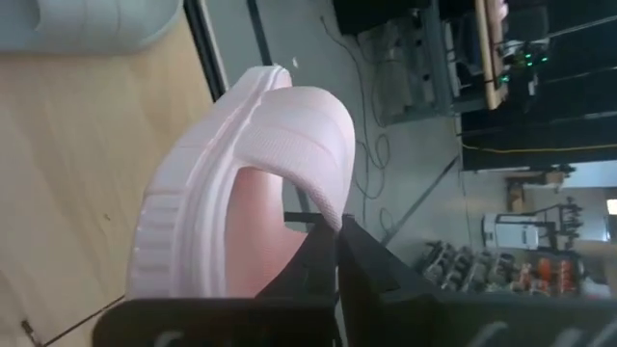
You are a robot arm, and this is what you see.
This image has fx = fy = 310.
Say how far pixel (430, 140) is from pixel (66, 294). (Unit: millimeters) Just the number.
3521

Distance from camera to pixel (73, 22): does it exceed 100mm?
Yes

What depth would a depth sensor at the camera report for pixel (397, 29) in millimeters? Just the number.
2552

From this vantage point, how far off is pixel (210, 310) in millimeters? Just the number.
34

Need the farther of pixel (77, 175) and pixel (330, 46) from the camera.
pixel (330, 46)

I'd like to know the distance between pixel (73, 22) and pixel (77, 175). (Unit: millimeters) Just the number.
106

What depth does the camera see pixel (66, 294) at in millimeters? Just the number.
221

